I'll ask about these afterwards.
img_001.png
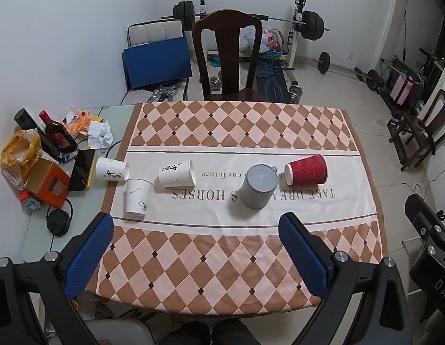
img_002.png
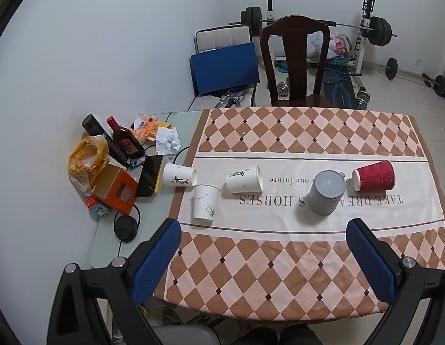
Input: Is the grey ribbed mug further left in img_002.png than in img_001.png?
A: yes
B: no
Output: B
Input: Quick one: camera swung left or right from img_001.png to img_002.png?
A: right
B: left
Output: B
